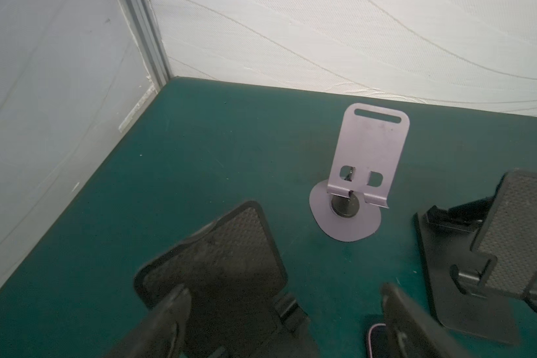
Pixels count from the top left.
Question: Calculate the tool-frame translation, excluding approach, that aligns the gripper with the phone. In mm, please.
Answer: Right: 79 millimeters and down: 119 millimeters.

Question: Report the distance the phone lies ahead of the fingertips along the gripper's heading. In mm, please.
Answer: 38 millimeters.

